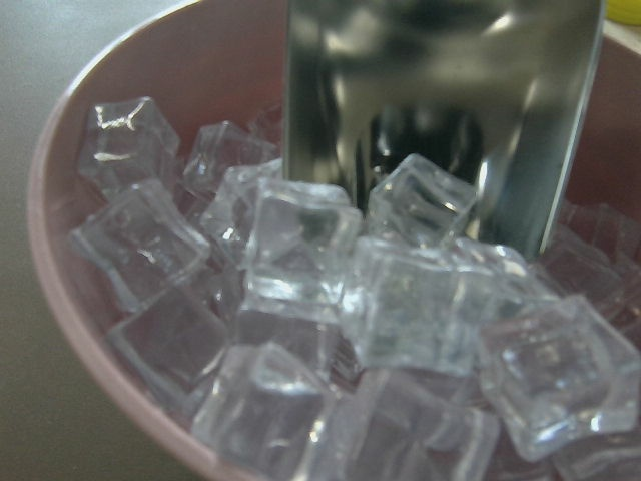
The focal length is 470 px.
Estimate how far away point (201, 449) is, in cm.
7.5
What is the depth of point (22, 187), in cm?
23.3
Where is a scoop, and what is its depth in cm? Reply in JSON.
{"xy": [477, 85], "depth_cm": 16.3}
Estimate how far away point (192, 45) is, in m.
0.172
